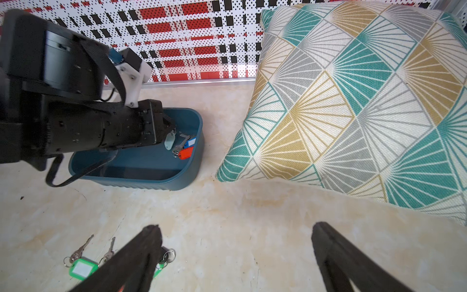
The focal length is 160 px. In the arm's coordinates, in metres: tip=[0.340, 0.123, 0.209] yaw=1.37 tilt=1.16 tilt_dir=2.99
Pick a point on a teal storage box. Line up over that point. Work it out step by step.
Teal storage box: at (143, 167)
Where the gripper would land: (249, 269)
Offset right in the image ≈ -0.227 m
Offset up in the image ≈ 0.170 m
Image right, in the arm's axes = (cos(yaw), sin(yaw)) = (cos(1.37), sin(1.37)) = (0.199, 0.980)
Image up, in the arm's axes = (-sin(yaw), cos(yaw)) = (-0.980, 0.199)
Move = offset right × image right + offset up × image up = -0.227 × (0.199, 0.980) + 0.170 × (-0.980, 0.199) = (-0.212, -0.189) m
New position = tip + move = (0.340, 0.123) + (-0.212, -0.189) = (0.128, -0.066) m
Length of the move = √((-0.212)² + (-0.189)²) = 0.284 m
Already lined up (within 0.02 m)? 0.284 ≥ 0.02, so no
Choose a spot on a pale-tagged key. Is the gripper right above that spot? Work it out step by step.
Pale-tagged key: at (76, 254)
Where the gripper would land: (249, 269)
Offset right in the image ≈ -0.292 m
Offset up in the image ≈ 0.017 m
Image right, in the arm's axes = (cos(yaw), sin(yaw)) = (cos(1.37), sin(1.37)) = (0.199, 0.980)
Image up, in the arm's axes = (-sin(yaw), cos(yaw)) = (-0.980, 0.199)
Move = offset right × image right + offset up × image up = -0.292 × (0.199, 0.980) + 0.017 × (-0.980, 0.199) = (-0.075, -0.283) m
New position = tip + move = (0.340, 0.123) + (-0.075, -0.283) = (0.265, -0.160) m
Length of the move = √((-0.075)² + (-0.283)²) = 0.293 m
Lined up (within 0.02 m)? 0.293 ≥ 0.02, so no
